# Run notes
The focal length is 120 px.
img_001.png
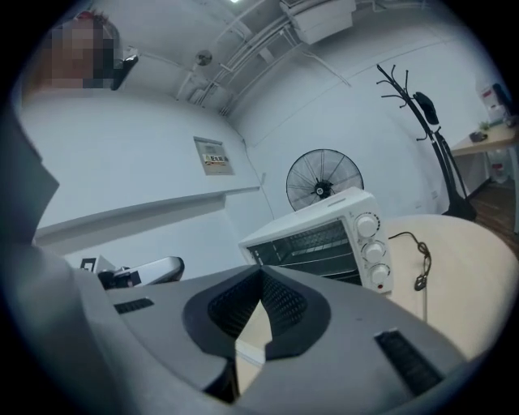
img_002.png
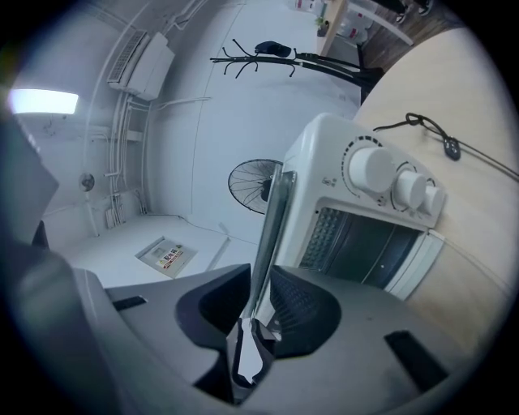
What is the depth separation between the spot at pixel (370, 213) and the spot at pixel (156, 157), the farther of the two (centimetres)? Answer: 138.5 cm.
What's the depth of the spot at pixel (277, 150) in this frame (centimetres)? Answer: 134.3 cm.
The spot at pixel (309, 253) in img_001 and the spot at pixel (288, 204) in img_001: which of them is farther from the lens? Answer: The spot at pixel (288, 204) in img_001.
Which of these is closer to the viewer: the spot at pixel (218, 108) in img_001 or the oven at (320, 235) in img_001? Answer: The oven at (320, 235) in img_001.
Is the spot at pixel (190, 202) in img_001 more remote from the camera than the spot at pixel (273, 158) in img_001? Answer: No.
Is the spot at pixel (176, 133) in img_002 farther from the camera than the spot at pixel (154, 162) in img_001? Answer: Yes.
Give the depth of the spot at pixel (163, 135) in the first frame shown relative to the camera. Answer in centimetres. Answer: 94.9 cm.
